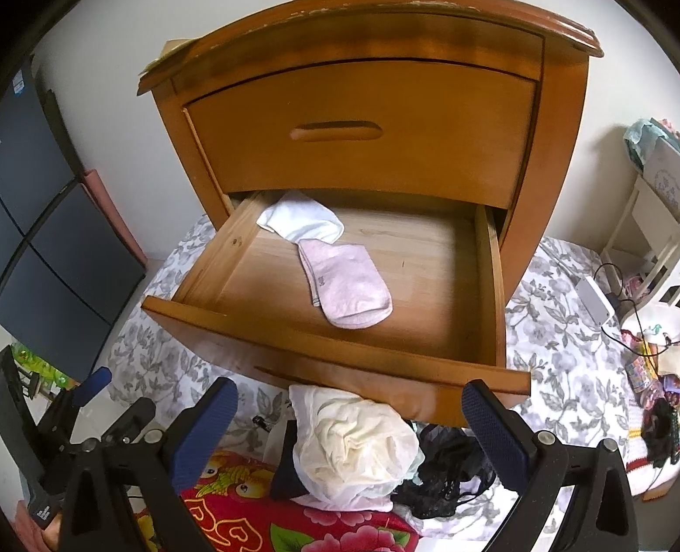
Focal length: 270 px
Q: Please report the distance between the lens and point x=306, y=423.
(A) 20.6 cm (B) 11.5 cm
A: (A) 20.6 cm
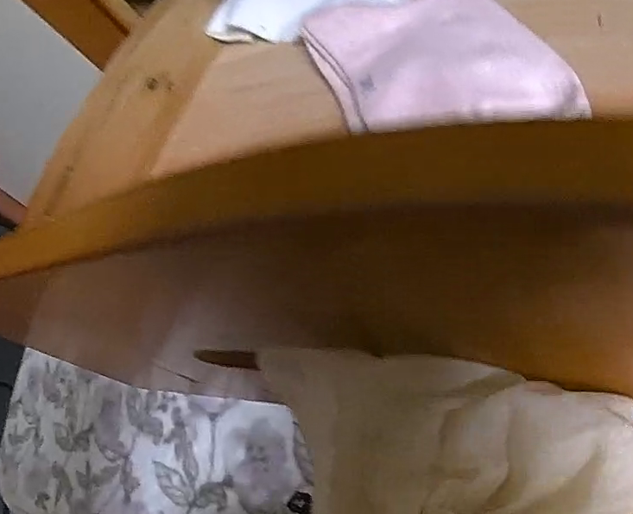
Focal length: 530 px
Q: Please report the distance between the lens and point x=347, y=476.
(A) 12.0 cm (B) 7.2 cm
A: (A) 12.0 cm
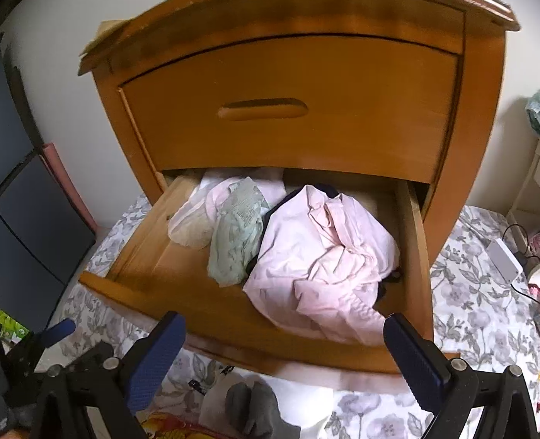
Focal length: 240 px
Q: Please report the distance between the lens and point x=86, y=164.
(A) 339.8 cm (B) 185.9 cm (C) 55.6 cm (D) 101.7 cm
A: (D) 101.7 cm
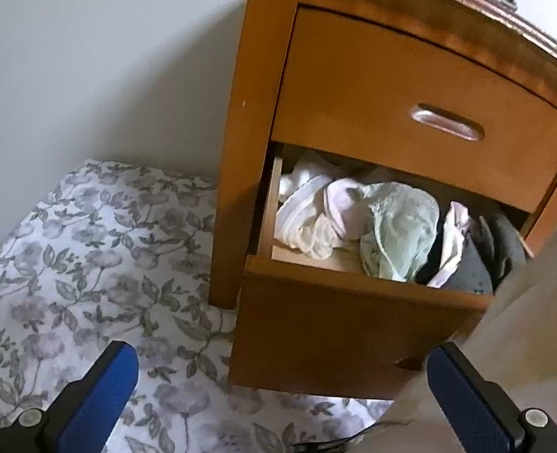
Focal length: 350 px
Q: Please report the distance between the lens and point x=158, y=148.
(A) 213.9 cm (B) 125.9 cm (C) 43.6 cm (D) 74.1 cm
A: (D) 74.1 cm
